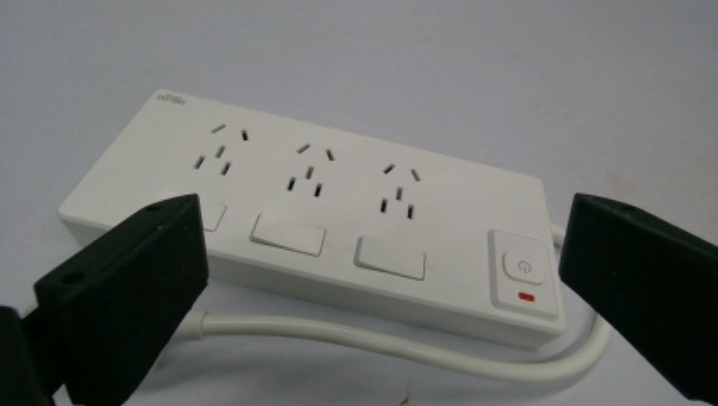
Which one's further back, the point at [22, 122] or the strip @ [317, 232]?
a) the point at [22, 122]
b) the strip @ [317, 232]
a
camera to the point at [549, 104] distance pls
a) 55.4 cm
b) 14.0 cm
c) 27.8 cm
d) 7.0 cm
c
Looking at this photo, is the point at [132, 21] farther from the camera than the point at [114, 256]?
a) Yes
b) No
a
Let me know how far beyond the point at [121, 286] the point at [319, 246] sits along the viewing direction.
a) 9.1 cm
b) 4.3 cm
a
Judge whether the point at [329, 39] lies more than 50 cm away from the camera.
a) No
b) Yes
a
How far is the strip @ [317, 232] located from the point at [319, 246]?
0.7 cm
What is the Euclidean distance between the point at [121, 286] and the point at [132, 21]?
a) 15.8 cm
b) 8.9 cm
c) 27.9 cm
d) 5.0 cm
c
